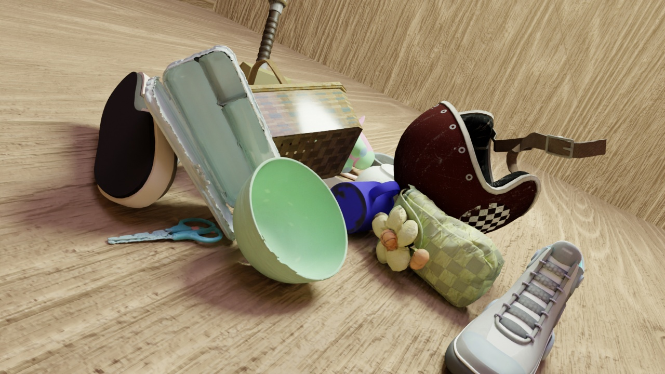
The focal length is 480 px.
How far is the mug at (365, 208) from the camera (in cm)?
74.8
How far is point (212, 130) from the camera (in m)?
0.522
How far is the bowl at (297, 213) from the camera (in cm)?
55.4
